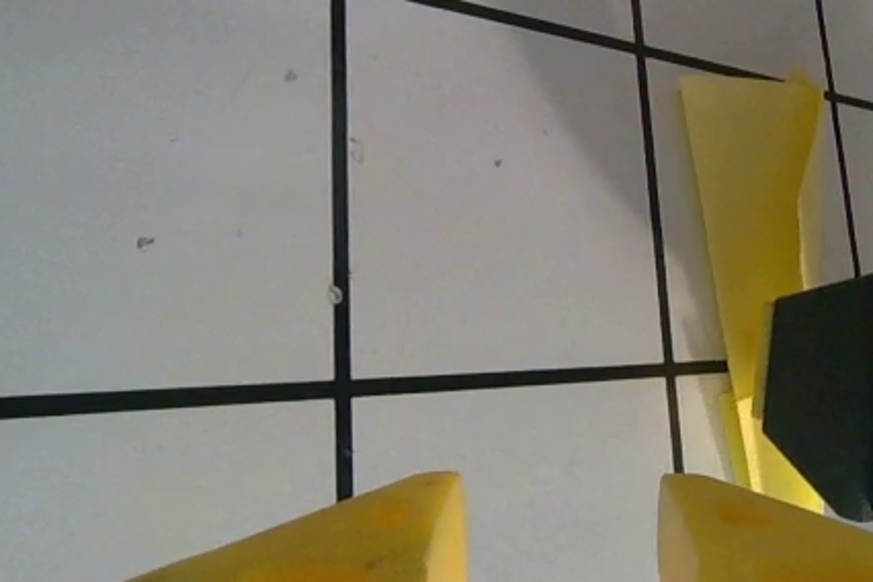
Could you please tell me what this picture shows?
It shows a white surface marked with a grid of black lines, with two yellow gripper fingers at the bottom and a yellow, paper-like object beside a dark object on the right.
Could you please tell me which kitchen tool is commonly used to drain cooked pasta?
A colander.
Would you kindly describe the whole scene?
The view looks down on a white surface crossed by black grid lines, with a few small specks or marks on it. Two yellow gripper fingers reach in from the bottom edge. On the right there is a thin yellow object that looks like folded paper, partly hidden by a dark, angular object.
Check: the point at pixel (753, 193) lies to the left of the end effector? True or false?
false
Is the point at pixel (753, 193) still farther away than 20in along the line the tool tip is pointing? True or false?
false
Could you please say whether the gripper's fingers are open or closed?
The gripper's fingers are open, with a gap between them.
